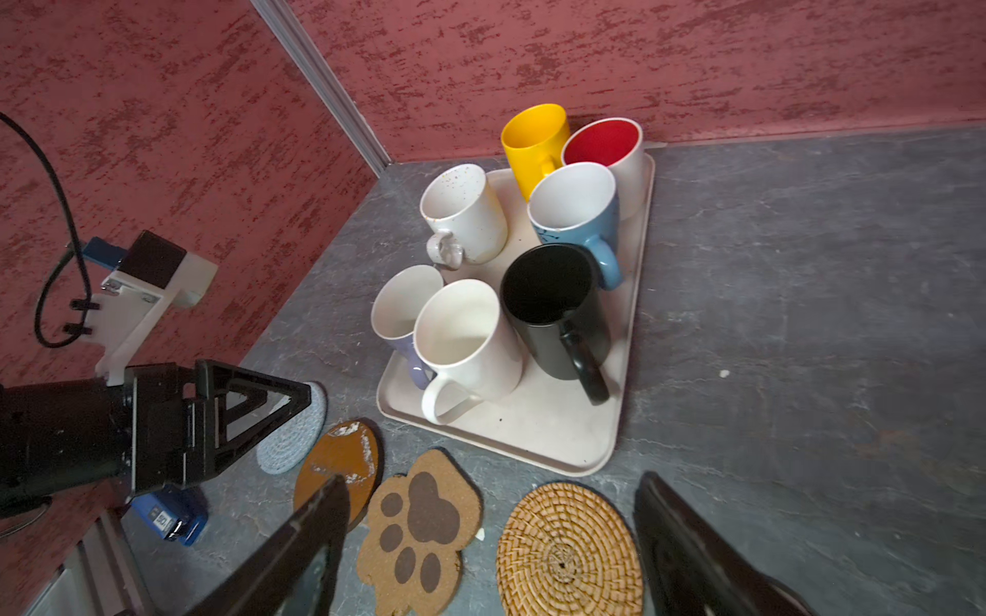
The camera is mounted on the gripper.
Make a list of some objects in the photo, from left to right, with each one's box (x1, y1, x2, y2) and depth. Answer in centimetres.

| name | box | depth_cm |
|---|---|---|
| blue plastic object | [82, 237, 128, 271] | 21.5 |
| brown round coaster | [294, 420, 381, 530] | 38.4 |
| paw-shaped cork coaster | [357, 450, 482, 616] | 31.6 |
| purple and white mug | [371, 265, 444, 390] | 39.5 |
| white tray | [376, 155, 655, 476] | 32.1 |
| white mug | [413, 279, 522, 425] | 35.2 |
| white mug | [420, 164, 508, 270] | 39.4 |
| woven wicker coaster | [497, 483, 643, 616] | 26.3 |
| black mug | [500, 243, 611, 405] | 35.2 |
| yellow mug | [501, 104, 570, 201] | 45.7 |
| blue mug | [527, 162, 623, 291] | 35.8 |
| white mug | [562, 118, 652, 220] | 40.2 |

